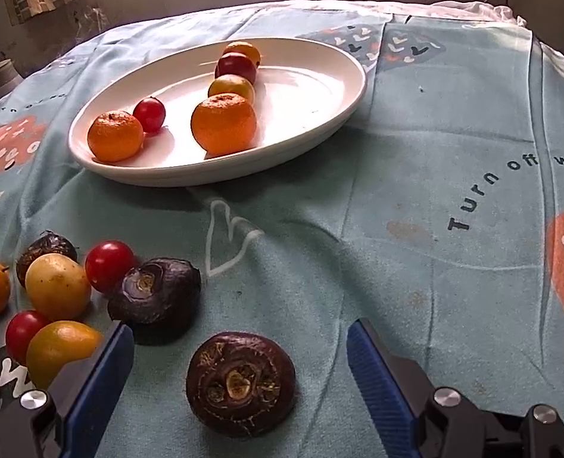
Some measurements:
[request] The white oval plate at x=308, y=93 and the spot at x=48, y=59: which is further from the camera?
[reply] Between the white oval plate at x=308, y=93 and the spot at x=48, y=59, the more distant from the lens is the spot at x=48, y=59.
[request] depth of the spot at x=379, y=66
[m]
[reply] Looking through the camera, the spot at x=379, y=66 is about 0.323 m away.
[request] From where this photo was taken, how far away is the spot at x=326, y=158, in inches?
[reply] Along the camera's viewing axis, the spot at x=326, y=158 is 9.6 in out.
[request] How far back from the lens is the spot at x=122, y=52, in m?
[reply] The spot at x=122, y=52 sits 0.515 m from the camera.
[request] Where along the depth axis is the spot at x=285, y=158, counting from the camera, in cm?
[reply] In this image, the depth of the spot at x=285, y=158 is roughly 22.1 cm.
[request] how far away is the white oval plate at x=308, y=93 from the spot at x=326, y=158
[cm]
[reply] The straight-line distance between the spot at x=326, y=158 and the white oval plate at x=308, y=93 is 9.9 cm.
